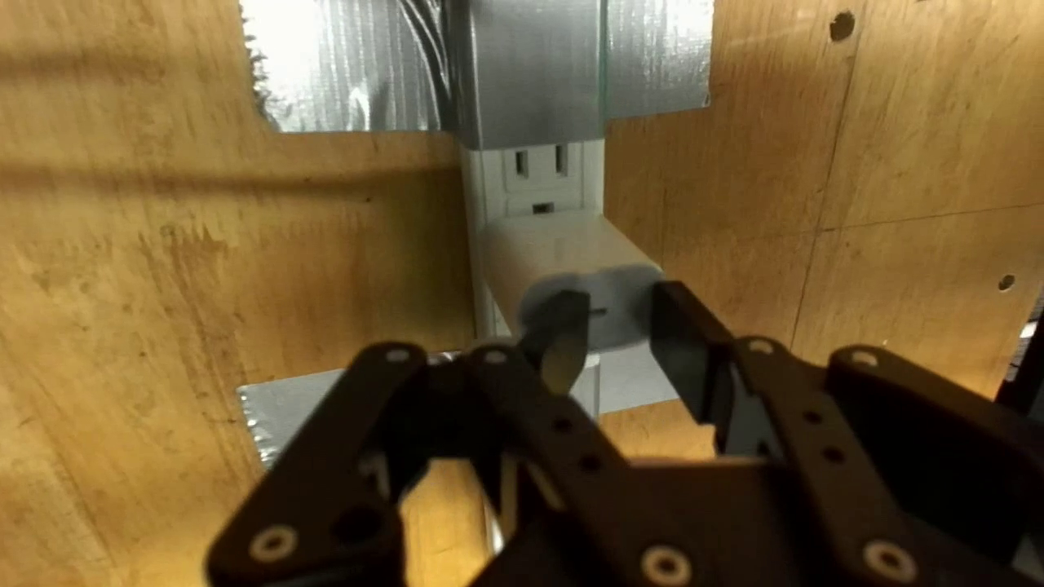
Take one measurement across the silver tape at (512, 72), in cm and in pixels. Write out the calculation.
Physical span ≈ 15.4 cm
Opposite edges: (254, 74), (708, 74)
Span in the image = 708 − 254 = 454 px
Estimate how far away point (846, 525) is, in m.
0.072
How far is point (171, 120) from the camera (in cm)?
18.4
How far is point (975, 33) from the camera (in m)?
0.237
